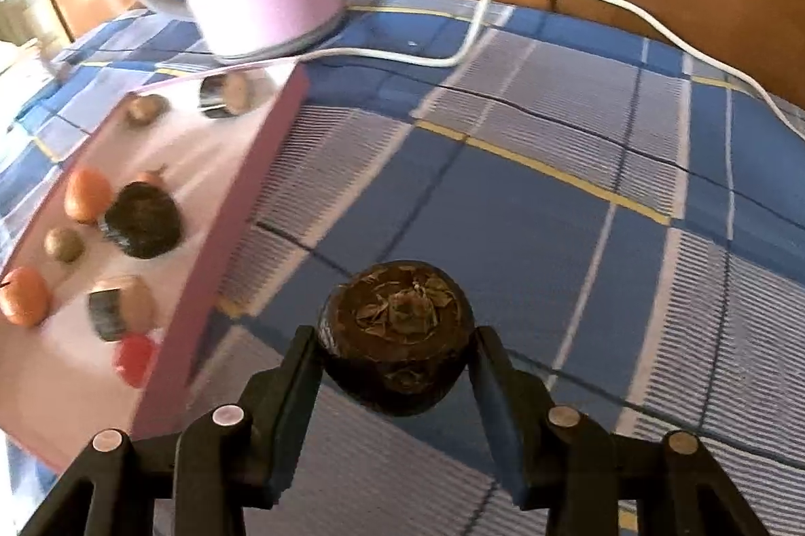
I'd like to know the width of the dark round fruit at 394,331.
4.0 cm
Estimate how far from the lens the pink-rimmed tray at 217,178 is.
25.4 cm
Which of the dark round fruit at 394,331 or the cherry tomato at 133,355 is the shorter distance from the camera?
the dark round fruit
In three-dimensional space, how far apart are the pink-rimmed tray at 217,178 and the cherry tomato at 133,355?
13.3 cm
